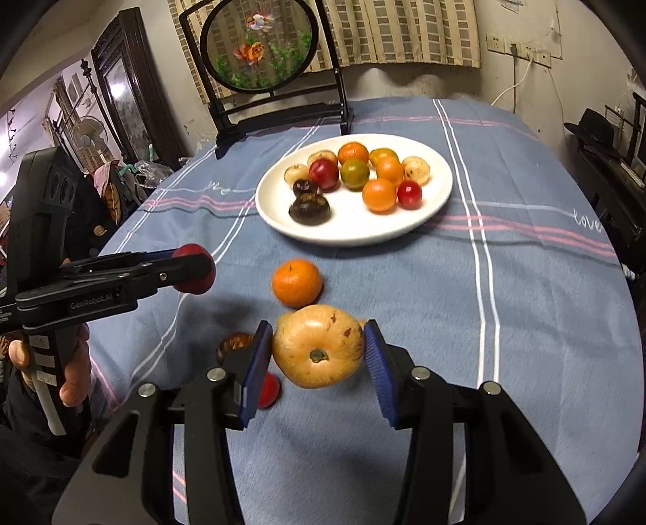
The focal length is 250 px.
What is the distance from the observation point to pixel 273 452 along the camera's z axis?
140 mm

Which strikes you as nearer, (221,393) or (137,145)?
(221,393)

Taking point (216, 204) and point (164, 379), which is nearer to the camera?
point (164, 379)

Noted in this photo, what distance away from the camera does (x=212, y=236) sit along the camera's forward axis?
33.2 centimetres

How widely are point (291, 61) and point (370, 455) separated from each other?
666 mm

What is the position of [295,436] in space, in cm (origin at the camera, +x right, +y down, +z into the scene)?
(-1.8, 12.5, 14.7)

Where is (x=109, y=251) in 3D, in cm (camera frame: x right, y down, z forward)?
(-47.1, -2.7, 40.5)

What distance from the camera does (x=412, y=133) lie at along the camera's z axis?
15.54 inches

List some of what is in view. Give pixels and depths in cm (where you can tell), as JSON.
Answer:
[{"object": "tan-yellow round fruit", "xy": [317, 350], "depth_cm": 10.3}, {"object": "white plate", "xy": [355, 230]}, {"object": "small red fruit", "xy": [269, 390]}, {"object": "black stand", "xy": [259, 49]}]

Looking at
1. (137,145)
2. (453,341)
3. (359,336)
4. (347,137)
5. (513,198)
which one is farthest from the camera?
(137,145)

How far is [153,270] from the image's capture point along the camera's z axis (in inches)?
4.97

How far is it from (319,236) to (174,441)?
8.62 inches

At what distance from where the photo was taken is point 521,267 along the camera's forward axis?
18.1cm

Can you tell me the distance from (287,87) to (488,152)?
1.090m

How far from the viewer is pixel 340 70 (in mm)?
421

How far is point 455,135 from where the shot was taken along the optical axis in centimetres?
35.9

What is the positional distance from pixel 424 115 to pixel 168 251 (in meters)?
0.545

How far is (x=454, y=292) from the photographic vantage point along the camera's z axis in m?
0.191
